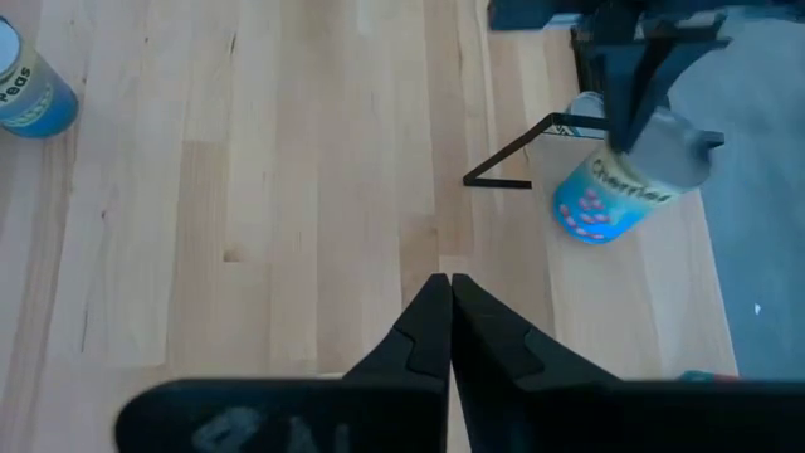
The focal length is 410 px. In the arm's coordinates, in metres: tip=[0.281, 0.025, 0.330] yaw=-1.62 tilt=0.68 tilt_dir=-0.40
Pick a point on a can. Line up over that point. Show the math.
Can: pixel (38, 96)
Spot straight below the gripper: (324, 326)
Offset right in the image ~ -0.264 m
Offset up in the image ~ 0.189 m
Image right, in the arm's axes = (cos(yaw), sin(yaw)) = (cos(-1.62), sin(-1.62)) = (-0.049, -0.999)
Image up, in the arm's axes = (-sin(yaw), cos(yaw)) = (0.999, -0.049)
Move = offset right * image right + offset up * image up = -0.264 * (-0.049, -0.999) + 0.189 * (0.999, -0.049) = (0.202, 0.254) m
Target = tip + move = (0.281, 0.025) + (0.202, 0.254) = (0.483, 0.279) m
Length of the move = sqrt(0.202**2 + 0.254**2) = 0.325 m
Already lined up (within 0.02 m)? 0.325 >= 0.02, so no
